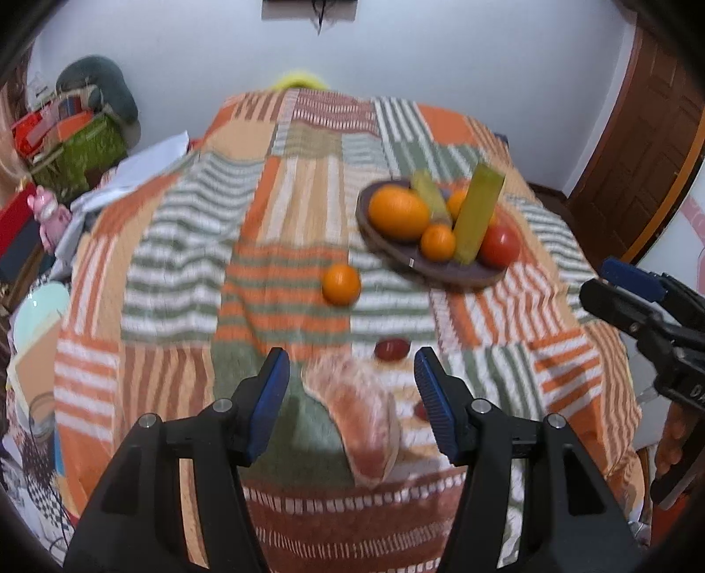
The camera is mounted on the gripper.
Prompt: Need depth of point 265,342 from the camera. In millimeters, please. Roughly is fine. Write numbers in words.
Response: Two hundred five millimetres.

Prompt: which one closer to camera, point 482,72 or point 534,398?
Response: Point 534,398.

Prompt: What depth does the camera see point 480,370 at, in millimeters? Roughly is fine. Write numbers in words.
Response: Two hundred ten millimetres.

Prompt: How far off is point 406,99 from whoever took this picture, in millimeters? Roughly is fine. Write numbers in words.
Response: One thousand one hundred forty-two millimetres.

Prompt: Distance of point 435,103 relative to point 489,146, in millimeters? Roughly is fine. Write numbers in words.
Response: Nine hundred forty-three millimetres.

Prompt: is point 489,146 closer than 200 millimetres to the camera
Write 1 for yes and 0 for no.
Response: 0

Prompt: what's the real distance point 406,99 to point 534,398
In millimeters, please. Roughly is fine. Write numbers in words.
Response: One thousand four hundred twenty-three millimetres.

